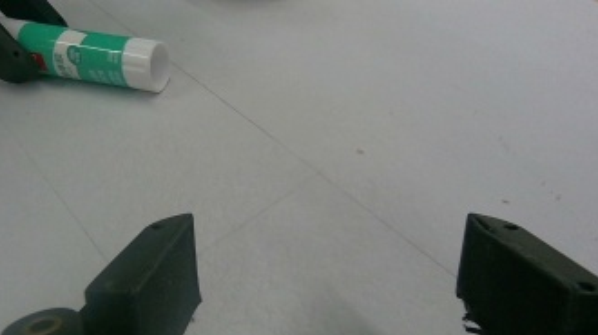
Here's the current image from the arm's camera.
- need width of the glue stick
- Approximately 2.3 cm.
